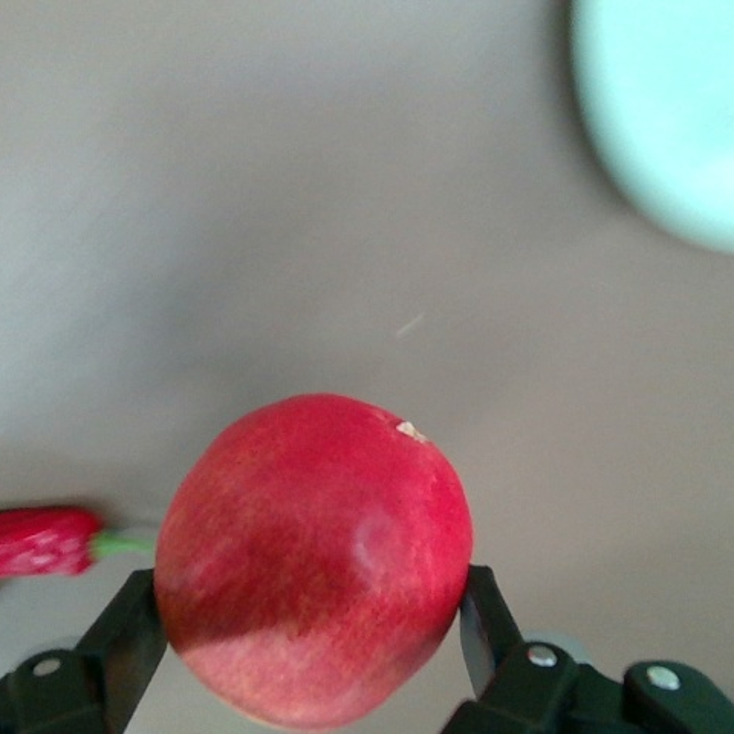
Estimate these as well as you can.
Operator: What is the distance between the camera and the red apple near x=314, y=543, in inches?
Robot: 4.6
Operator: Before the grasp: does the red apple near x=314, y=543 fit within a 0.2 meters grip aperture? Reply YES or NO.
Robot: YES.
